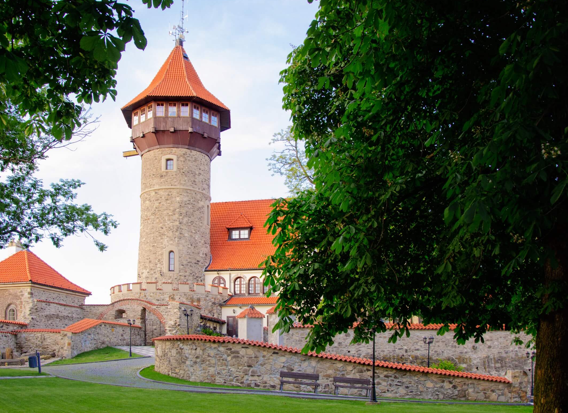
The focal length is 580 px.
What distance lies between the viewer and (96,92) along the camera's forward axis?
22.1 ft

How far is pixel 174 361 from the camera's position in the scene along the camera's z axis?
63.3ft

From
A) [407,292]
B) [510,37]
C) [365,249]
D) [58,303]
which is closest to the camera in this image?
[510,37]

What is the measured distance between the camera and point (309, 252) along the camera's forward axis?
8.58 meters

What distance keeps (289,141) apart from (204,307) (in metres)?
15.9

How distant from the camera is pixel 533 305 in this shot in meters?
7.87

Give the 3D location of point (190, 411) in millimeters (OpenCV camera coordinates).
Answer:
(-1781, 3909, 10928)

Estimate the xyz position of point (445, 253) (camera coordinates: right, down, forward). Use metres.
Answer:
(2.03, 0.59, 7.28)

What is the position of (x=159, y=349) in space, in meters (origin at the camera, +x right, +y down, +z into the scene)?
(-4.45, 5.10, 20.43)

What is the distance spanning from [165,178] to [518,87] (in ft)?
116

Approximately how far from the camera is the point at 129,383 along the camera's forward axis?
17218 millimetres

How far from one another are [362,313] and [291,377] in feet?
31.7

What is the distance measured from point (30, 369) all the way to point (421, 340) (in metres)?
15.2

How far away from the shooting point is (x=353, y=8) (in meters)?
6.70

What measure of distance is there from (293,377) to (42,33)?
13.4 metres

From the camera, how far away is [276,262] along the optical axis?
9.01 meters

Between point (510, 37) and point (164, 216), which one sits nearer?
point (510, 37)

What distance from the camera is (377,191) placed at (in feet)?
24.8

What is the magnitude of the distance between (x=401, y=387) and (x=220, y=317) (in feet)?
69.3

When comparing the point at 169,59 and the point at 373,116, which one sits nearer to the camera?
the point at 373,116

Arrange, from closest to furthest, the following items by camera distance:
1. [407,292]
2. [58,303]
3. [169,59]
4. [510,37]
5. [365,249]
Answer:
[510,37] < [365,249] < [407,292] < [58,303] < [169,59]

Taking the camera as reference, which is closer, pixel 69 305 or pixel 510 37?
pixel 510 37

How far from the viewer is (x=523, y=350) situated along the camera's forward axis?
2113 centimetres
